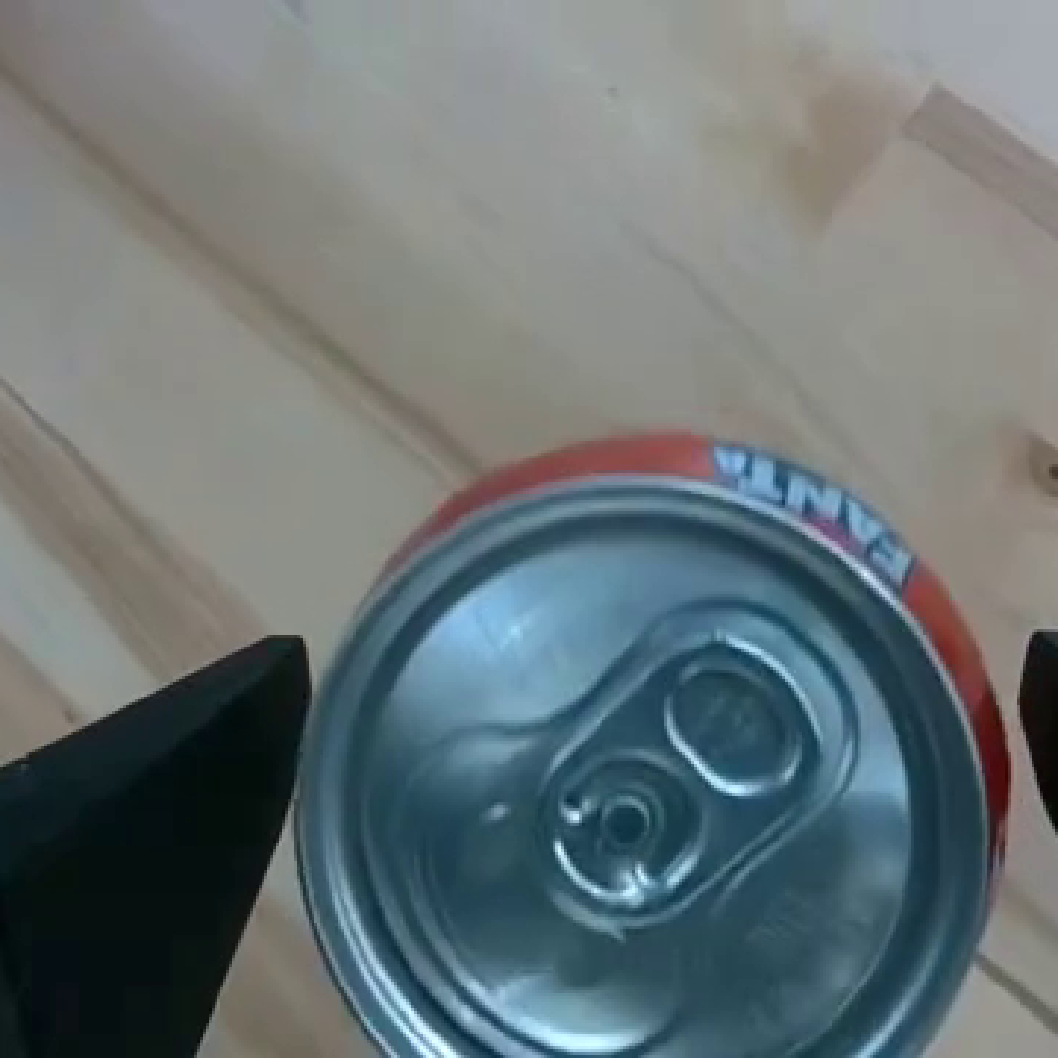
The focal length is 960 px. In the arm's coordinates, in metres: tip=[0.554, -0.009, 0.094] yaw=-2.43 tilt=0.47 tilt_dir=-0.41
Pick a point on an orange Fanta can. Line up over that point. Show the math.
Orange Fanta can: at (656, 780)
Where the gripper would land: (690, 690)
Gap right in the picture ~ 0.002 m
Gap up in the picture ~ -0.002 m
Picture right, in the arm's axes = (cos(yaw), sin(yaw)) = (cos(-2.43), sin(-2.43)) = (-0.757, -0.653)
Picture up, in the arm's axes = (-sin(yaw), cos(yaw)) = (0.653, -0.757)
Move = gap right * picture right + gap up * picture up = 0.002 * (-0.757, -0.653) + (-0.002) * (0.653, -0.757) = (-0.003, 0.000) m
Target = tip + move = (0.554, -0.009) + (-0.003, 0.000) = (0.551, -0.009) m
Length of the move = sqrt((-0.003)**2 + 0.000**2) = 0.003 m
Already lined up (within 0.02 m)? 0.003 < 0.02, so yes
